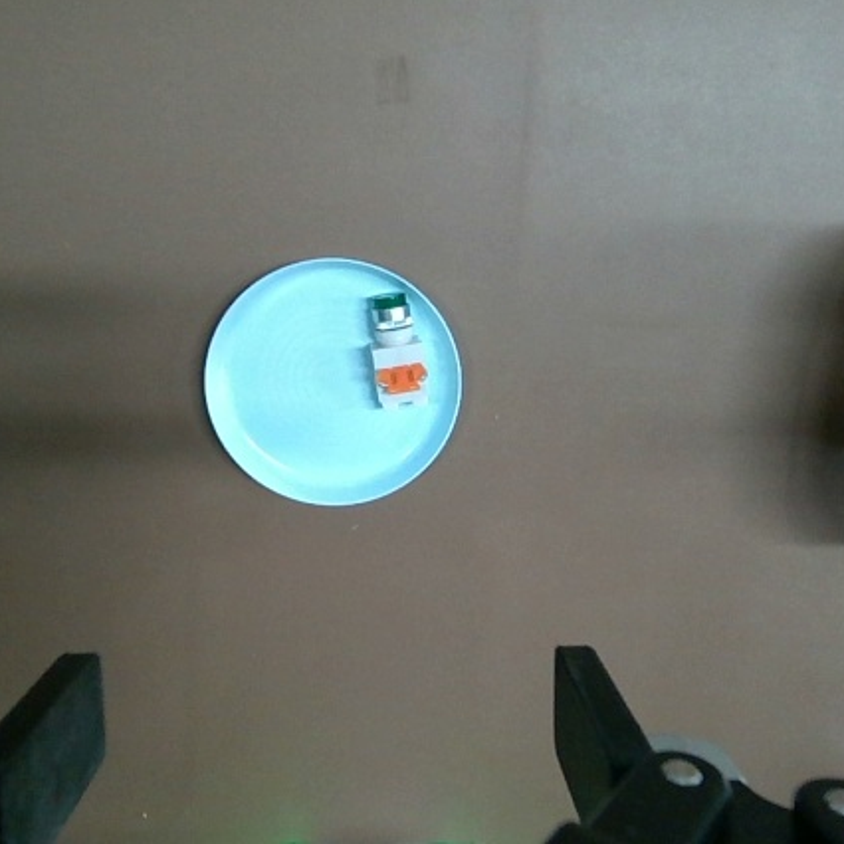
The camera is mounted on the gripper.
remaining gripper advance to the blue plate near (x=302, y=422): 16.0 inches
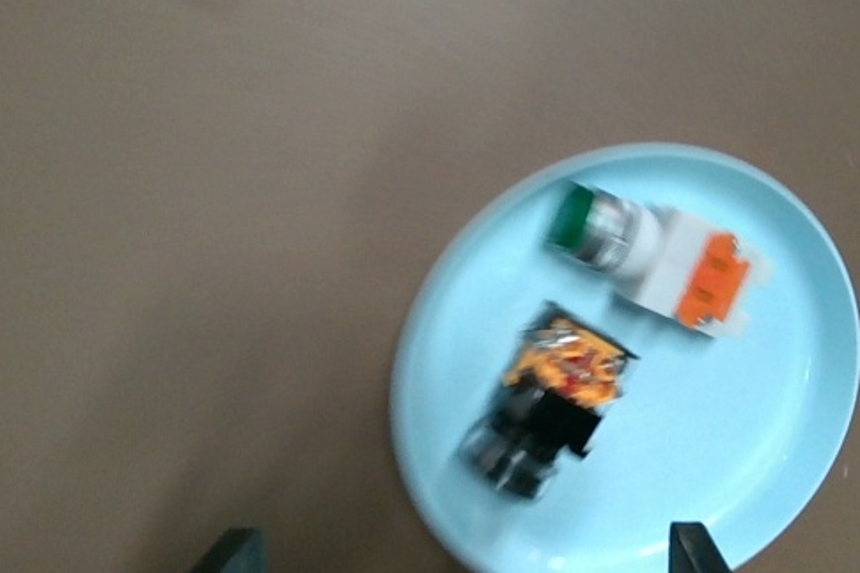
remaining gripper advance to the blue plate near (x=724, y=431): 4.7 inches
